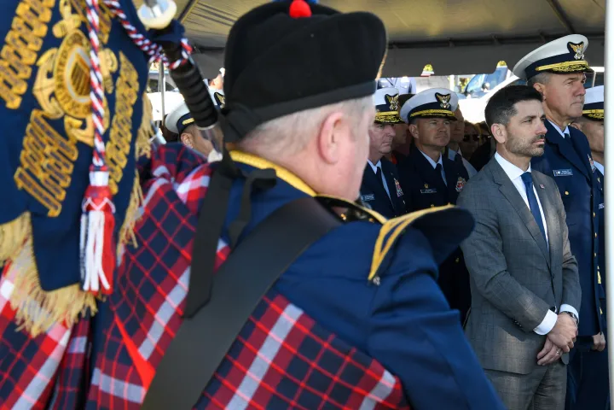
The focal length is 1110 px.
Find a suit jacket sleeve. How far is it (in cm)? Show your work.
Pixel: (495, 263)
Endpoints: (463, 190), (526, 331)
Size in the image = √((526 − 463)² + (331 − 190)²) = 154 px
Actual size ≈ 46.4 cm
Depth = focal length × actual size / size in the image = 1110 × 46.4 / 154 = 334.4 cm
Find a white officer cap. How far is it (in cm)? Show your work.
Pixel: (555, 58)
Endpoints: (512, 70), (587, 47)
Size in the image = √((587 − 512)² + (70 − 47)²) = 78 px
Actual size ≈ 28.2 cm
Depth = focal length × actual size / size in the image = 1110 × 28.2 / 78 = 401.3 cm
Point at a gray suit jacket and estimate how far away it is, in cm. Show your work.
Pixel: (514, 268)
Endpoints: (494, 159), (516, 372)
Size in the image = √((516 − 494)² + (372 − 159)²) = 214 px
Actual size ≈ 64.5 cm
Depth = focal length × actual size / size in the image = 1110 × 64.5 / 214 = 334.6 cm
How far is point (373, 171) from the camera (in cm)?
434.8
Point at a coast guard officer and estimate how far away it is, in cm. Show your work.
Pixel: (436, 177)
Endpoints: (422, 91), (461, 320)
Size in the image = √((461 − 422)² + (320 − 91)²) = 232 px
Actual size ≈ 99.3 cm
Depth = focal length × actual size / size in the image = 1110 × 99.3 / 232 = 475.1 cm
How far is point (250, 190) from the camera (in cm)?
201.3
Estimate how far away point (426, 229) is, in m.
2.07
